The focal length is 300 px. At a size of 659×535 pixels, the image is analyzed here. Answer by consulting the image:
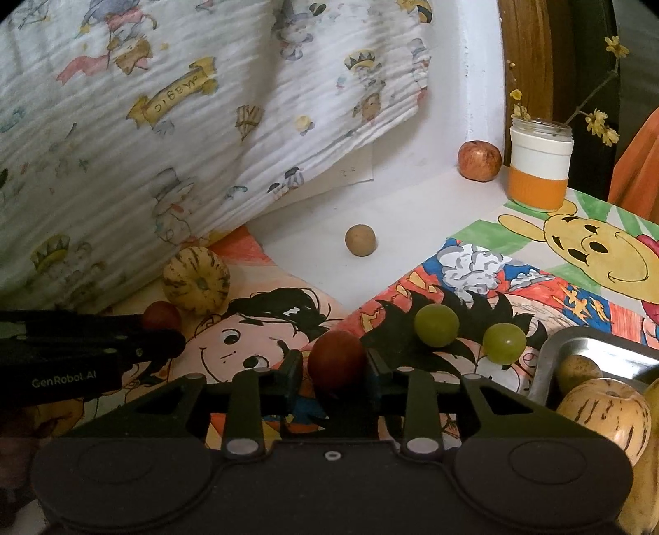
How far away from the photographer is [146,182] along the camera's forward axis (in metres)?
0.179

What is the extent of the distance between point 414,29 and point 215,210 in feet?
0.952

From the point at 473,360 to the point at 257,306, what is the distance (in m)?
0.152

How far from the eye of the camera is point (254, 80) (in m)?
0.194

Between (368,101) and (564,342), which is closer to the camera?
(564,342)

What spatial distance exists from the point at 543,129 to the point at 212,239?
0.363 metres

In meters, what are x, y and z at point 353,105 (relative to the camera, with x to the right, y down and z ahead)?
(0.019, -0.164, 0.249)

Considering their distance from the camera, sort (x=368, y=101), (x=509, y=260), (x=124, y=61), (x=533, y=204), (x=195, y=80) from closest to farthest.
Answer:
(x=124, y=61) → (x=195, y=80) → (x=509, y=260) → (x=368, y=101) → (x=533, y=204)

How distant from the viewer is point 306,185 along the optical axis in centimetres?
29.5

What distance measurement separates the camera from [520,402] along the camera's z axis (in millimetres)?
66

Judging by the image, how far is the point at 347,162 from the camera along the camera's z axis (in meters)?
0.314

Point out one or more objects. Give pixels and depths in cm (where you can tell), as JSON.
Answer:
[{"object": "red apple", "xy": [479, 161], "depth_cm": 36.2}, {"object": "metal tray", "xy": [577, 341], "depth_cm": 14.1}, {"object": "small brown ball-shaped fruit", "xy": [359, 240], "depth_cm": 25.4}, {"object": "striped melon", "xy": [605, 416]}, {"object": "orange band", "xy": [538, 191]}]

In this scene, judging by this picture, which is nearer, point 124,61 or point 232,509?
point 232,509

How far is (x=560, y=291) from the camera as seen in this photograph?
18.4 cm

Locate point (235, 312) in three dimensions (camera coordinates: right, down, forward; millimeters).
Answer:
(-72, 21, 220)

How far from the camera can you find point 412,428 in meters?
0.064

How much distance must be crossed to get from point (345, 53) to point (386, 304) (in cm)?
22.4

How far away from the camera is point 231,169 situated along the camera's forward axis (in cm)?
22.2
